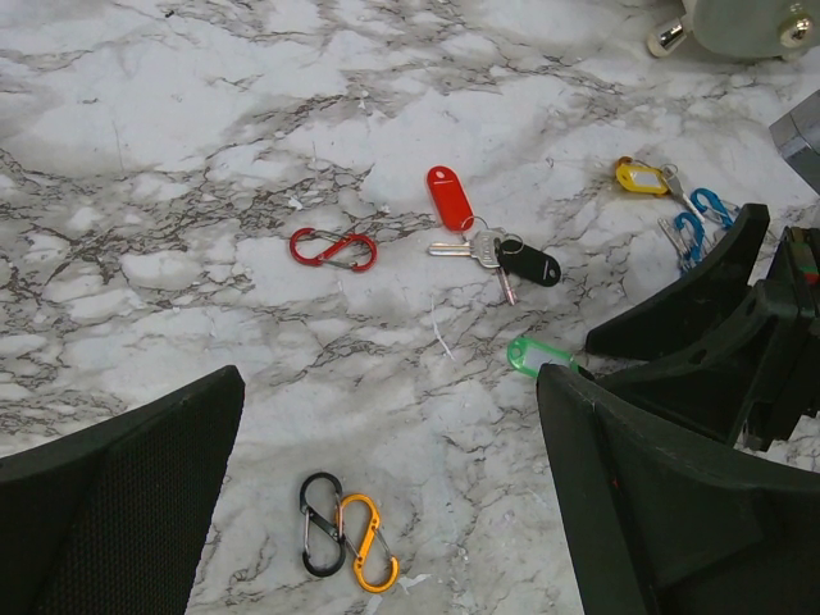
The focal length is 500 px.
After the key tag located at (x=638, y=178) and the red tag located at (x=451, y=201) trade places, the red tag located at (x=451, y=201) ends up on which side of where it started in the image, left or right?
right
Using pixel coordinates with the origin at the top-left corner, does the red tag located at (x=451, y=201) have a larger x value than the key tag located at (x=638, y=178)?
no
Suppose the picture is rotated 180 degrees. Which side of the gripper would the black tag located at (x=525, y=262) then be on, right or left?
left
